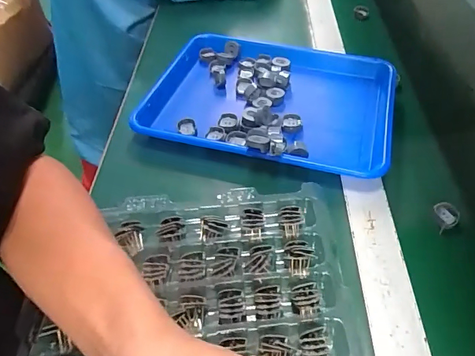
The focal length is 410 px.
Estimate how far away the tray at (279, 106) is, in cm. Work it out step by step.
Opposite edges: (134, 111), (391, 158)
True span ≈ 37.4 cm
Span in pixels = √((391 − 134)² + (158 − 111)²) = 261 px
Distance = focal length × true span ÷ span in pixels = 410 × 37.4 ÷ 261 = 58.8 cm
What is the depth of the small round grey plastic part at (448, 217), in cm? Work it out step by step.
Opposite edges: (442, 201), (451, 230)
True span ≈ 3.5 cm
Span in pixels = √((451 − 442)² + (230 − 201)²) = 30 px
Distance = focal length × true span ÷ span in pixels = 410 × 3.5 ÷ 30 = 47.8 cm
